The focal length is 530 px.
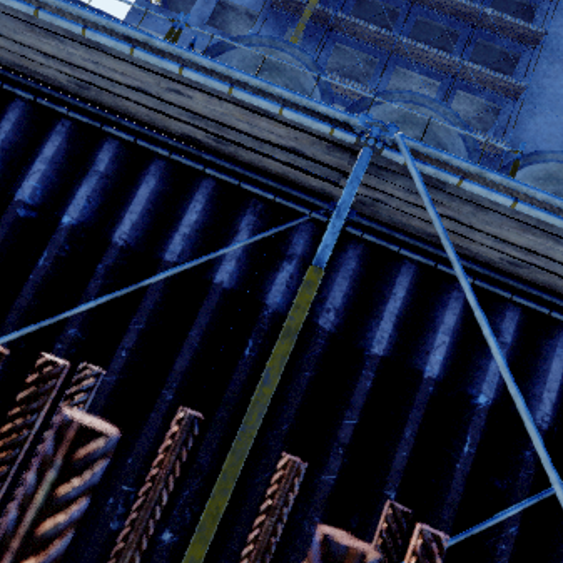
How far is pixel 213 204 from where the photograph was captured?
4.98m

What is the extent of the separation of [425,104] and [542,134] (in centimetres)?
3030

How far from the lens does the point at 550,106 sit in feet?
106

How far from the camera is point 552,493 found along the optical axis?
4400 millimetres

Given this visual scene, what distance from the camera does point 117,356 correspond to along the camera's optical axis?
15.0 feet

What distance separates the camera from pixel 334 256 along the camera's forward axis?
4938 millimetres

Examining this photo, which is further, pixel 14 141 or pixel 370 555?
pixel 14 141

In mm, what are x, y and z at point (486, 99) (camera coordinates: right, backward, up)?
(12459, -32250, 11093)

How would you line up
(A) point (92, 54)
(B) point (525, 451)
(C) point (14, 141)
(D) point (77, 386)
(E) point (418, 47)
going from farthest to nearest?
(E) point (418, 47)
(C) point (14, 141)
(B) point (525, 451)
(A) point (92, 54)
(D) point (77, 386)

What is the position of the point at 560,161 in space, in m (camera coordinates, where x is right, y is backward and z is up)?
(3.02, -5.79, 1.31)

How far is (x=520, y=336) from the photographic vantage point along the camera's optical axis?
4.86 m

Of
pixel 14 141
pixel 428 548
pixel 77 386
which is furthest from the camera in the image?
pixel 14 141

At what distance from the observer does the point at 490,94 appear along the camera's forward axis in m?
32.3

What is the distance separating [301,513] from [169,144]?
135 inches

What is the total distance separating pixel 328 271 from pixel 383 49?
3157cm

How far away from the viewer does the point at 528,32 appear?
3206 centimetres

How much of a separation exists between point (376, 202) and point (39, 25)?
294 cm

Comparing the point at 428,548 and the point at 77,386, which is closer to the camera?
the point at 428,548

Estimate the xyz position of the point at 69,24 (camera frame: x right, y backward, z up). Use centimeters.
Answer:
(-139, -343, 169)

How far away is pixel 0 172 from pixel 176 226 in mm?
1769

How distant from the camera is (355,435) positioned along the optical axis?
454 cm

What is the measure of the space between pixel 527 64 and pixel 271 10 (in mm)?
16238
